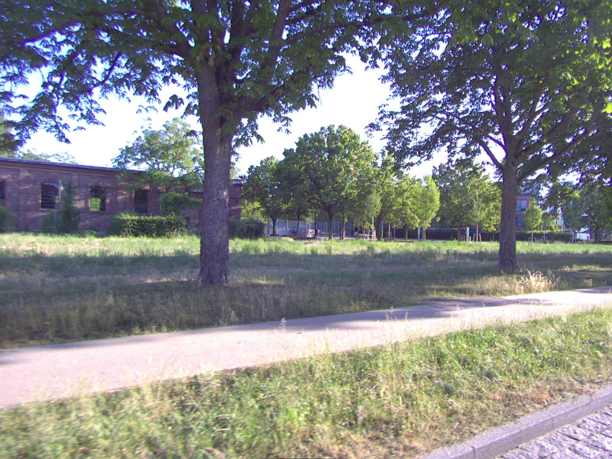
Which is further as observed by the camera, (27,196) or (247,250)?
(27,196)

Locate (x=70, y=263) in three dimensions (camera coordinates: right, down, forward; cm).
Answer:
(-657, 92, 1045)

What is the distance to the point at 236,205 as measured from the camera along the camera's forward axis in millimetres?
47650

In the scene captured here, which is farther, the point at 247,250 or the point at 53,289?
the point at 247,250

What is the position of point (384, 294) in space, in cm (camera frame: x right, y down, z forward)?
(161, 127, 769)

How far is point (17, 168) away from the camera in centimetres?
3617

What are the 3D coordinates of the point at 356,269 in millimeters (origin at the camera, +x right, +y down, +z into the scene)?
(1441, 1113, 10844)

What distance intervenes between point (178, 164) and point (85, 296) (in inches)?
1421

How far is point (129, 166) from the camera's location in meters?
41.1

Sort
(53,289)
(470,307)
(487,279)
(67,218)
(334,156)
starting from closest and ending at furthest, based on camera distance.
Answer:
(53,289)
(470,307)
(487,279)
(334,156)
(67,218)

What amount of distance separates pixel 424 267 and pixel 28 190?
131ft

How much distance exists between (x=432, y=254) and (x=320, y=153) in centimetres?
2145

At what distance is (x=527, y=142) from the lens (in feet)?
39.0

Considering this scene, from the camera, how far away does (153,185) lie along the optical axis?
1671 inches

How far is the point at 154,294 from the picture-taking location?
6184mm

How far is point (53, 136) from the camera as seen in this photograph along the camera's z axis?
9536 millimetres

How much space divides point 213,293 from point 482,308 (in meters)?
4.91

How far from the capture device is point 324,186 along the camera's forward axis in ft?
115

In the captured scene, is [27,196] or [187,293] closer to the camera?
[187,293]

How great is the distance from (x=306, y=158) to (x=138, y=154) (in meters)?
17.4

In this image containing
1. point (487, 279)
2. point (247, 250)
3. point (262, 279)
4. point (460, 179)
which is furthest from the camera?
point (460, 179)

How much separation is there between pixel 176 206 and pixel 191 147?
38.2ft

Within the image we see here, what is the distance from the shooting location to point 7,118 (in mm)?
8148
